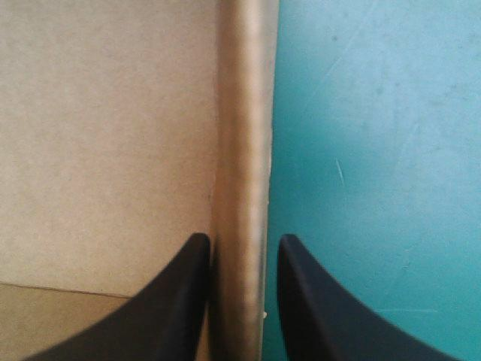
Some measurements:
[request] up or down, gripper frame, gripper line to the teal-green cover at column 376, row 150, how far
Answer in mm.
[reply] up: 23
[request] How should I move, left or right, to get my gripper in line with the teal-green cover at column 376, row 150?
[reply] right
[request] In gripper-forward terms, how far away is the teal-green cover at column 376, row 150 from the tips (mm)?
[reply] 46
